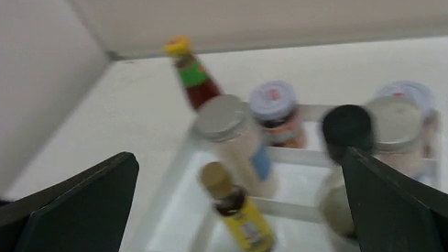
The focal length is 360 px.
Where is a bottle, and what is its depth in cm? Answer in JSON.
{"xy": [201, 89], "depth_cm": 49.8}
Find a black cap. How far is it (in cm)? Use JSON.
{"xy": [345, 126], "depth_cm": 19.7}
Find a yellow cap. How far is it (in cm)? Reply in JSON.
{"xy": [177, 46], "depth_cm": 45.8}
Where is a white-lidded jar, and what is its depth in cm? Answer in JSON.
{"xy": [225, 124], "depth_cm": 37.9}
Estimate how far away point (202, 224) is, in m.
0.456
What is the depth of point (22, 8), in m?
0.769
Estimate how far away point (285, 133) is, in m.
0.480
